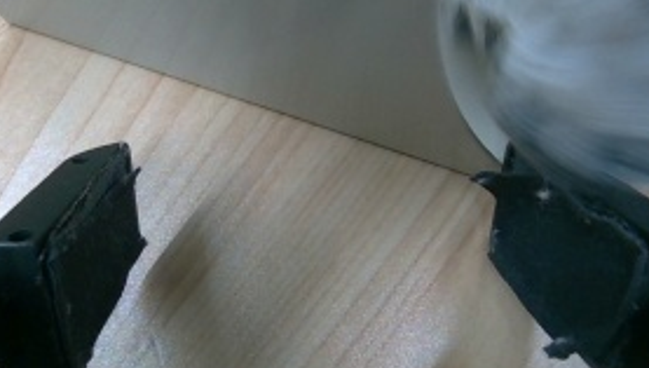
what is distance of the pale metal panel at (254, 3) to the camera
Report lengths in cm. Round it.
8 centimetres
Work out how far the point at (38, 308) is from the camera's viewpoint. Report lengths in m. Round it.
0.06 metres
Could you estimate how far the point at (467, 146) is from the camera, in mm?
95 millimetres
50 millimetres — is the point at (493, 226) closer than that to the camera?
no
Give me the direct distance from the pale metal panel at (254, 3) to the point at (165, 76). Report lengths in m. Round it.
0.05 metres
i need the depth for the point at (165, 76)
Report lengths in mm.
121 millimetres
